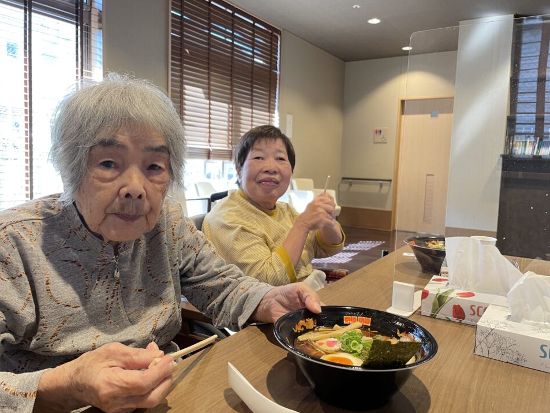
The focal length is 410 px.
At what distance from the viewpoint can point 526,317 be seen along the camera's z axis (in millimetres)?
902

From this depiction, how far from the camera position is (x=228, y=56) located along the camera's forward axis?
488cm

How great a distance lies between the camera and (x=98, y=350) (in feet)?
2.15

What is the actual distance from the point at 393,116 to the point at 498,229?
246 inches

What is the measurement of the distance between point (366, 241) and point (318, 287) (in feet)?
14.7

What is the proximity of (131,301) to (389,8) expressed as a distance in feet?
16.1

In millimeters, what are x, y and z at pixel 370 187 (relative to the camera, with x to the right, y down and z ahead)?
(1697, -339, 7342)

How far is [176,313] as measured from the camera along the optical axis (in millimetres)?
1053

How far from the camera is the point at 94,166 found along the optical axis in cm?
83

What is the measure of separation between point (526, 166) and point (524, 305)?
374mm

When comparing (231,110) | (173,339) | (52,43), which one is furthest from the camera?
(231,110)

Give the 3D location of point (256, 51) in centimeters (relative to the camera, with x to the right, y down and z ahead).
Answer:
(-24, -201, 532)

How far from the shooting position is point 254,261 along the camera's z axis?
1.47 m

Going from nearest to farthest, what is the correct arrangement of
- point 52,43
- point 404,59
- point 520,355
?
point 520,355
point 52,43
point 404,59

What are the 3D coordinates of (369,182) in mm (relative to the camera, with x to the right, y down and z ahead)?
(1680, -422, 7357)

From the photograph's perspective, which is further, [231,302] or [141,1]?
[141,1]

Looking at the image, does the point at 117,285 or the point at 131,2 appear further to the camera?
the point at 131,2

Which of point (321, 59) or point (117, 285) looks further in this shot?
point (321, 59)

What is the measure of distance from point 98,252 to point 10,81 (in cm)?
279

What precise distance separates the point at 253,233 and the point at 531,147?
0.93 meters

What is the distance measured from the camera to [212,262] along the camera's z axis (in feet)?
3.76

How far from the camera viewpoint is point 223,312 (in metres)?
1.10

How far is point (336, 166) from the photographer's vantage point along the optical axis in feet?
24.6
